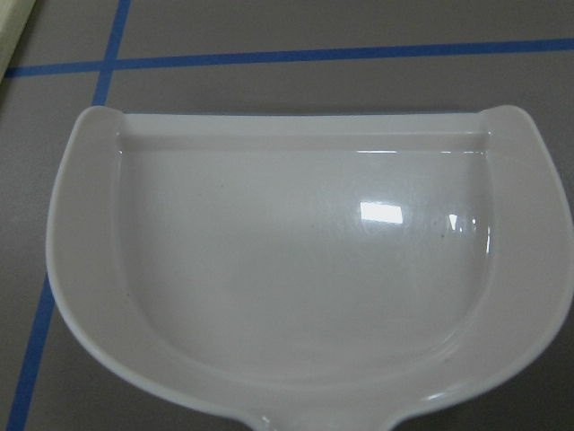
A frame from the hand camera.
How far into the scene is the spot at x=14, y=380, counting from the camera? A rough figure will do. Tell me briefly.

Approximately 226 millimeters.

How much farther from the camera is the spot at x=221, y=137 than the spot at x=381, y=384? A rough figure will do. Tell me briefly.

I'd say 59 millimeters.

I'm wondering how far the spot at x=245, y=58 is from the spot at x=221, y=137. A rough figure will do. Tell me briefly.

About 83 millimeters apart.

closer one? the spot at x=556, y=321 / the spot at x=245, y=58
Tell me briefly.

The spot at x=556, y=321 is nearer the lens.

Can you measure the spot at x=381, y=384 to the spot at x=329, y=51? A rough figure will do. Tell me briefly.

The distance is about 219 millimeters.

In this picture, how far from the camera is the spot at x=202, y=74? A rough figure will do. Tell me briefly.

297 millimeters from the camera.

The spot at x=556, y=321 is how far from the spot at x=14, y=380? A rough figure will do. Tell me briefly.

Straight line: 269 millimeters.

